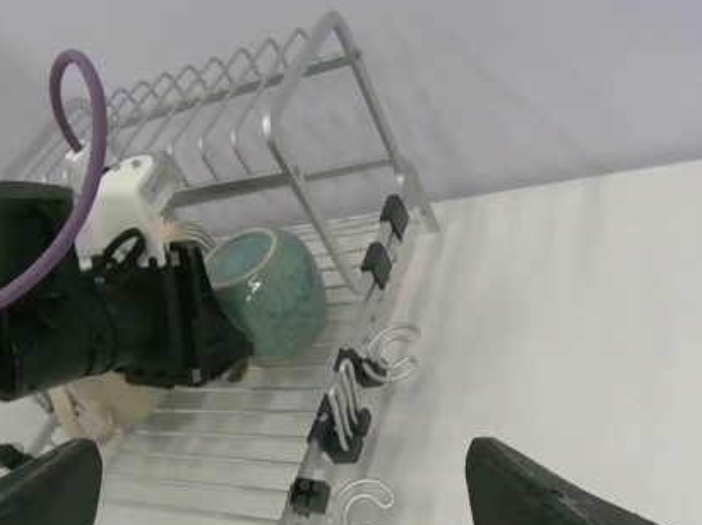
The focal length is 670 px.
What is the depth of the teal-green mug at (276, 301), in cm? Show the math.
True span ≈ 10.9 cm
Endpoints: (243, 233), (301, 350)
Span in the image = √((301 - 243)² + (350 - 233)²) = 131 px
Depth = focal length × true span / span in the image = 670 × 10.9 / 131 = 55.7 cm
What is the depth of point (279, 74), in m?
0.580
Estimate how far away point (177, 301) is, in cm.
44.1
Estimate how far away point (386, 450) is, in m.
0.519
